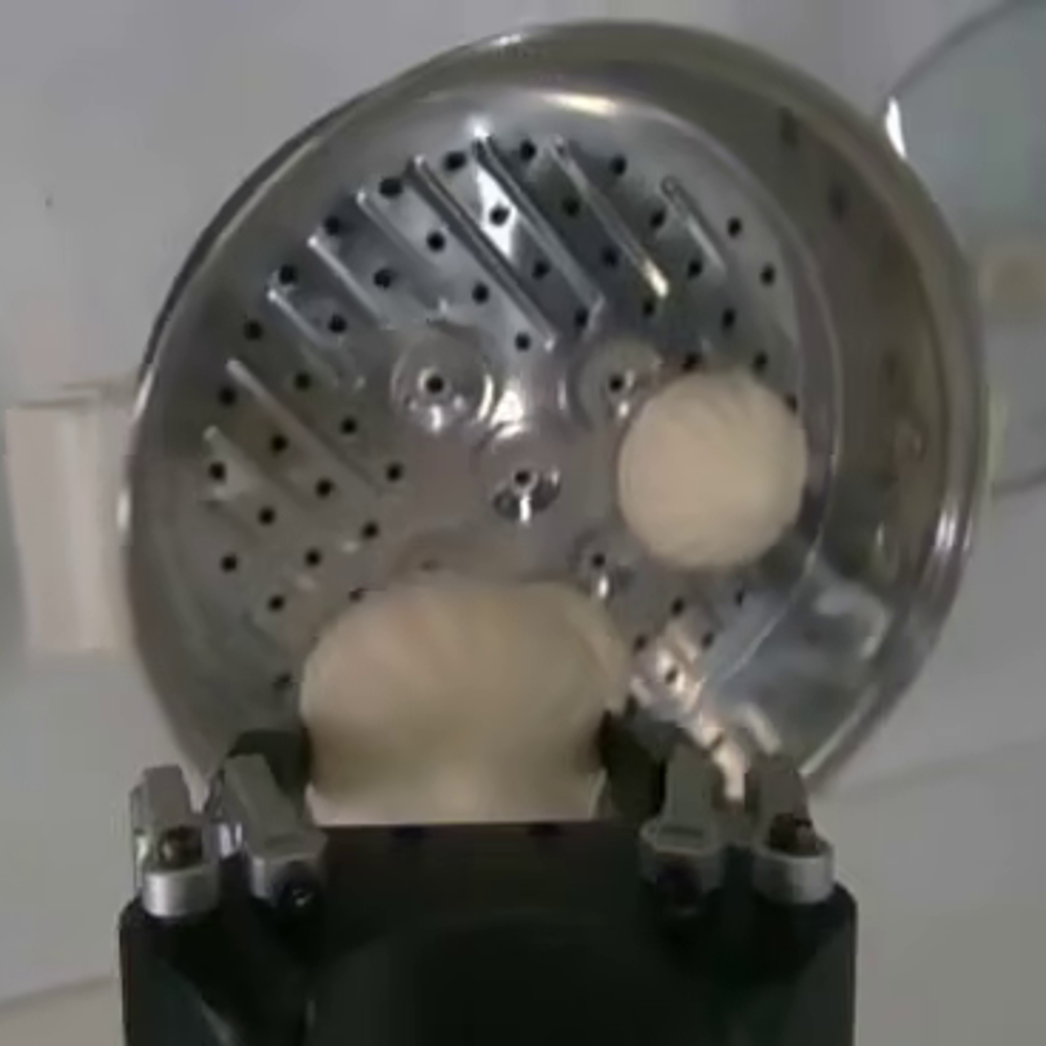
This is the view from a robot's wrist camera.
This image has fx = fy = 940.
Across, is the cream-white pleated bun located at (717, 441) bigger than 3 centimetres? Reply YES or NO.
YES
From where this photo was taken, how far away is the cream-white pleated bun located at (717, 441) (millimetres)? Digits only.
340
